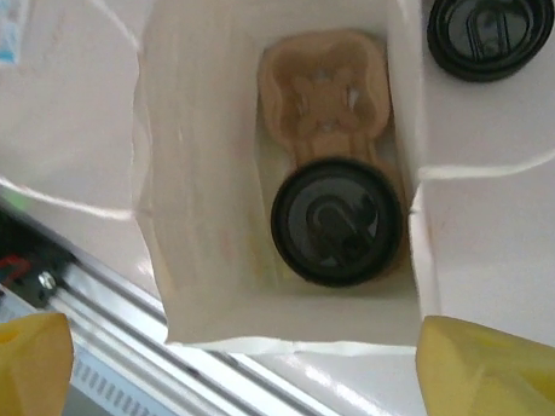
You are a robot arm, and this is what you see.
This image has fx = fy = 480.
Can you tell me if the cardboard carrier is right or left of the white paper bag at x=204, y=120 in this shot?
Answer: Right
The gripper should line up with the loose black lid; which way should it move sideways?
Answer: Right
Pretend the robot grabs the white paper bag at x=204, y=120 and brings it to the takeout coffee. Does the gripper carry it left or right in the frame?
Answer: Right
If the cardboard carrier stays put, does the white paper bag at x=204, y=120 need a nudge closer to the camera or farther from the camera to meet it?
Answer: Farther
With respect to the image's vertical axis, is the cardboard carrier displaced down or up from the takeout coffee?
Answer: Up
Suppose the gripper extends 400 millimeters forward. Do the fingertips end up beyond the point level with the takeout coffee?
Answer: Yes
